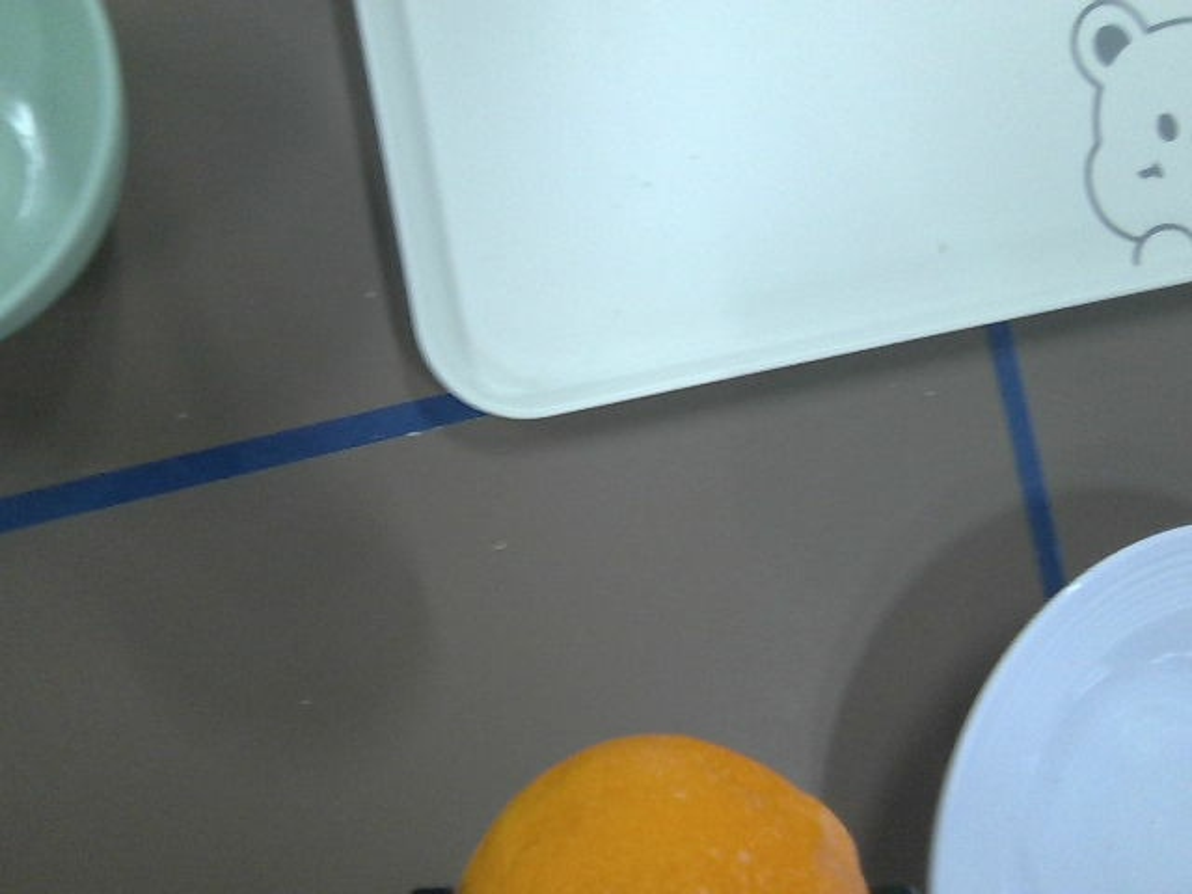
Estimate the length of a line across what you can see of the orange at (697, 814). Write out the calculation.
Real size ≈ 5.4 cm
Opposite edges: (501, 814), (833, 814)
Apparent size = 833 − 501 = 332 px
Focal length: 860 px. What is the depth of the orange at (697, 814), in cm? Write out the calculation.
Distance from the camera = focal length × real size ÷ apparent size = 860 × 5.4 ÷ 332 = 14.0 cm
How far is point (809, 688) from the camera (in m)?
0.298
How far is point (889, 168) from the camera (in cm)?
30.7
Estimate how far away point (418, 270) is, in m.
0.267
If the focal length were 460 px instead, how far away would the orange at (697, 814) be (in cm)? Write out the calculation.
Distance from the camera = focal length × real size ÷ apparent size = 460 × 5.4 ÷ 332 = 7.5 cm
